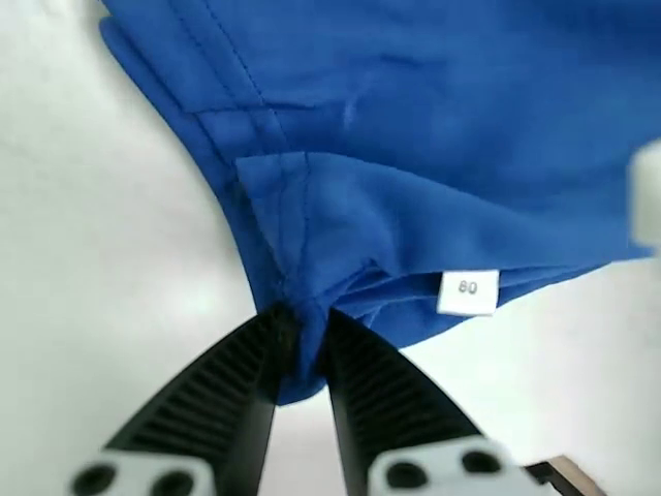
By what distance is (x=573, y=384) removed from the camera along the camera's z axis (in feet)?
0.594

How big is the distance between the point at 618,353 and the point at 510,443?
2.18 inches

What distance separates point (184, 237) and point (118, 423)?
0.294ft

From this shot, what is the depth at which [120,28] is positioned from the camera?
13.0 centimetres

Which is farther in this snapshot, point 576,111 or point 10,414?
point 10,414

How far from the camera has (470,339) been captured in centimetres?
17.3

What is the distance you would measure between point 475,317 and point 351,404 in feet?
0.299

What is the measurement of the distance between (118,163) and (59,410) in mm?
109

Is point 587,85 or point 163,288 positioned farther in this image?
point 163,288

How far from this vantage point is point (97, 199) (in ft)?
0.507

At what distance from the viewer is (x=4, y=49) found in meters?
0.137

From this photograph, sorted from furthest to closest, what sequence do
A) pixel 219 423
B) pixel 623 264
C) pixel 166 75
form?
1. pixel 623 264
2. pixel 166 75
3. pixel 219 423

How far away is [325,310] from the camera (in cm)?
12.8

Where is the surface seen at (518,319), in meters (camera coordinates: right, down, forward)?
(0.069, 0.026, 0.170)

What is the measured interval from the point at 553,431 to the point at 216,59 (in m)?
0.186

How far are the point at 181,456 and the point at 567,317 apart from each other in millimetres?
144

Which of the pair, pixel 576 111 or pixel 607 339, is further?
pixel 607 339

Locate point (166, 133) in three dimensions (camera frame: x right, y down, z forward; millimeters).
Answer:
(-51, -36, 146)

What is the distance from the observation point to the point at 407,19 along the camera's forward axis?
13.2cm

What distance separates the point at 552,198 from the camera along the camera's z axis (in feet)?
0.465

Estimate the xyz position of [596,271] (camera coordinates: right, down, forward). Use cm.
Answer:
(9.2, 0.8, 16.3)

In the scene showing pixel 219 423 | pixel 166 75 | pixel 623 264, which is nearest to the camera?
pixel 219 423

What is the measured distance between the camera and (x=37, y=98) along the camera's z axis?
0.467 feet
